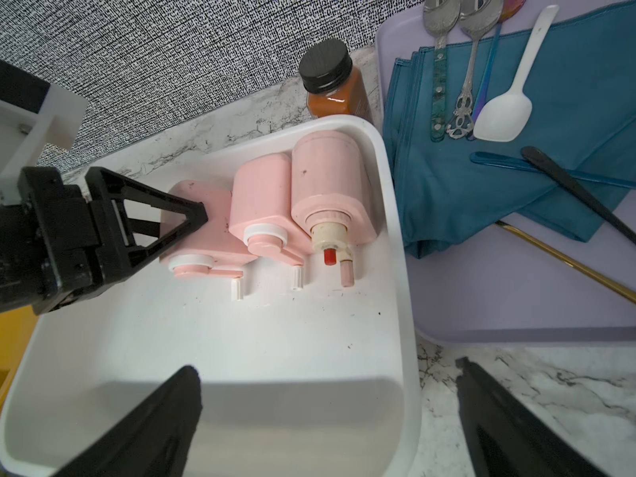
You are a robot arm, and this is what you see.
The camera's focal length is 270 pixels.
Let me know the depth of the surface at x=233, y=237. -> ~23.6 centimeters
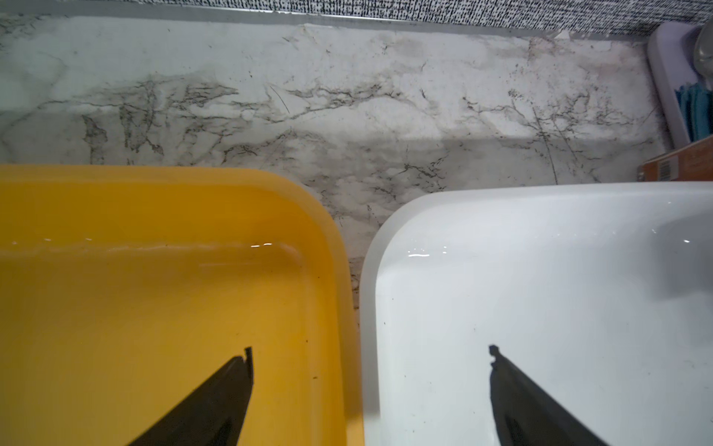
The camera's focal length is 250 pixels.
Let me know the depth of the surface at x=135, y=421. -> ~14.9 centimeters
